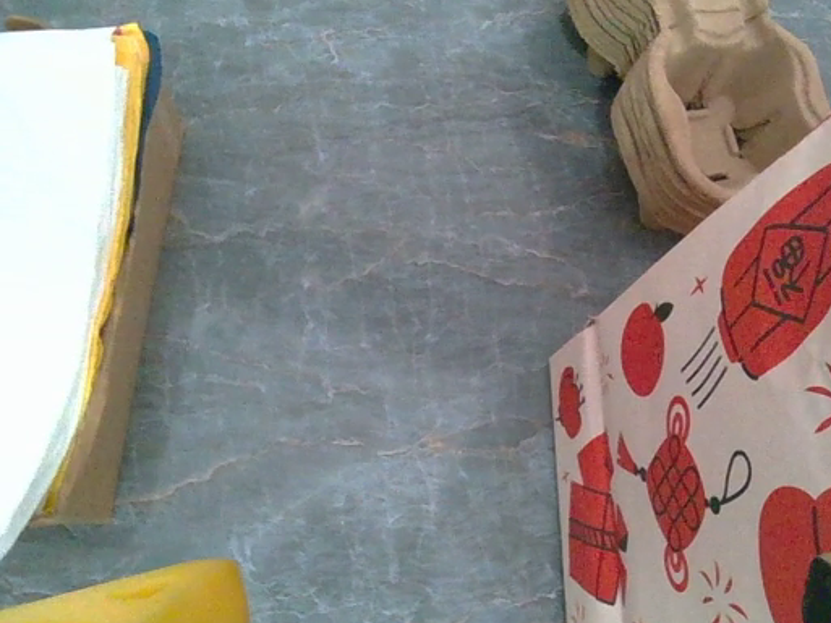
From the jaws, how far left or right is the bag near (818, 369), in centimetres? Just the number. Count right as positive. 7.5
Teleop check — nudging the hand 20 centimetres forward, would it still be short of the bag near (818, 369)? no
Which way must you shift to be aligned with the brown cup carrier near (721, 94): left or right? right
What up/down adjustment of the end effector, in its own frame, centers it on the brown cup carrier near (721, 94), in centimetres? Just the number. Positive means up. 4.8
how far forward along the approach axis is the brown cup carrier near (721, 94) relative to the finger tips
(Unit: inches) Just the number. 13.0
